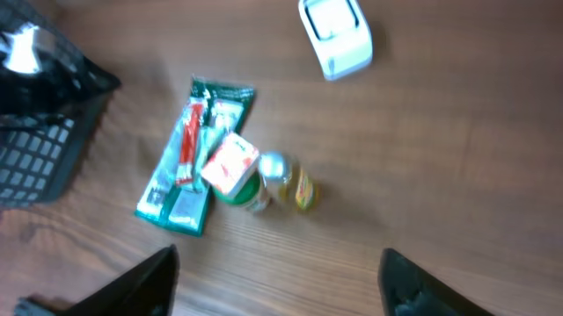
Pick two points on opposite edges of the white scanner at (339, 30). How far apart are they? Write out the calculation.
Physical size ≈ 9.1 cm
Edge pixels: (311, 42), (365, 21)
Apparent size = sqrt((365 - 311)^2 + (42 - 21)^2) = 58 px
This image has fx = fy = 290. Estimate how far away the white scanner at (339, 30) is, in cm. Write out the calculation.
Distance = focal length * physical size / apparent size = 290 * 9.1 / 58 = 45.5 cm
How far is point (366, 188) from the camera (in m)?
0.43
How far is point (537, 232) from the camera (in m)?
0.35
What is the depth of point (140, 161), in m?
0.57
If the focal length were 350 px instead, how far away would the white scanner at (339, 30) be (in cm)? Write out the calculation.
Distance = focal length * physical size / apparent size = 350 * 9.1 / 58 = 54.9 cm
